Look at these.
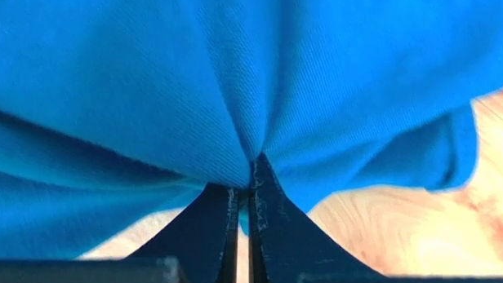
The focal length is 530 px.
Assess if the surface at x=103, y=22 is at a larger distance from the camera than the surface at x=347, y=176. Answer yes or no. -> No
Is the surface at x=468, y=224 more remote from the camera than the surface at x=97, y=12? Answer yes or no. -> Yes
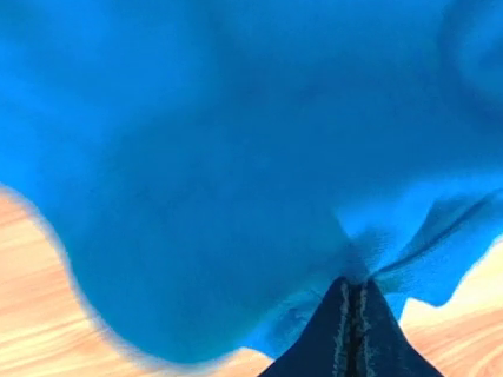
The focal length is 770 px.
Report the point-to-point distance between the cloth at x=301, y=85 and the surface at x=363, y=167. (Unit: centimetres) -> About 2.2 centimetres
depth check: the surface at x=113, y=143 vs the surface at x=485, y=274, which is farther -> The surface at x=485, y=274
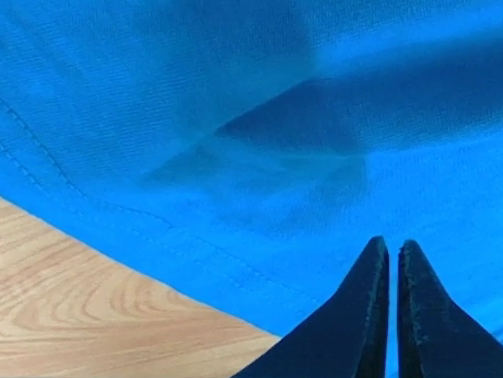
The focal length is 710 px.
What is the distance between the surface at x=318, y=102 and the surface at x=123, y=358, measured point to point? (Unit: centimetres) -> About 12.2 centimetres
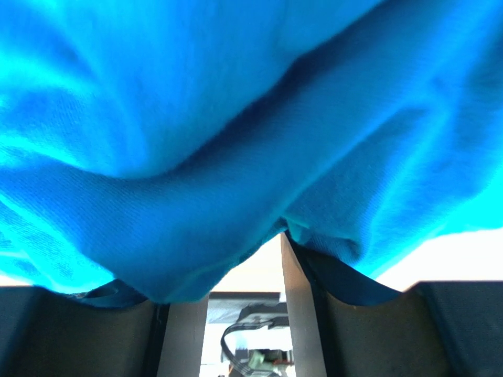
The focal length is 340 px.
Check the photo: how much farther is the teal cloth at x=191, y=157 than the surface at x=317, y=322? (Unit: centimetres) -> About 2.4 centimetres
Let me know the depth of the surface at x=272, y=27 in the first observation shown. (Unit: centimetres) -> About 13.5 centimetres
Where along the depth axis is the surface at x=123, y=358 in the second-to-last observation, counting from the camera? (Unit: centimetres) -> About 22.6 centimetres
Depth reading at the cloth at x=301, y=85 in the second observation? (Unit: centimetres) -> About 15.6 centimetres
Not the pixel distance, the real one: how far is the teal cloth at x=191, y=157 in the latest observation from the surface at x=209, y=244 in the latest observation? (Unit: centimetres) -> About 2.4 centimetres
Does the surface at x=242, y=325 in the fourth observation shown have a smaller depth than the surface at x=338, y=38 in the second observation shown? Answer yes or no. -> No
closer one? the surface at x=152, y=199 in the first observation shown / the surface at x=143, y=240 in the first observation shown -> The surface at x=152, y=199 in the first observation shown
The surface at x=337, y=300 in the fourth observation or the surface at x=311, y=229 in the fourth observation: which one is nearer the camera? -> The surface at x=337, y=300 in the fourth observation
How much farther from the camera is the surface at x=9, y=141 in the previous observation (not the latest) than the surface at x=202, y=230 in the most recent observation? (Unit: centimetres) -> 5.4 centimetres
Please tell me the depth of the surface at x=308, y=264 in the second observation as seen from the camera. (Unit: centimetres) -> About 17.5 centimetres
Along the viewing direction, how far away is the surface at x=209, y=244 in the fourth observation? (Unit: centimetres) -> About 9.3 centimetres
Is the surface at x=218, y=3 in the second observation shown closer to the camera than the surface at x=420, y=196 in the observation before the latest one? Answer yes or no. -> Yes
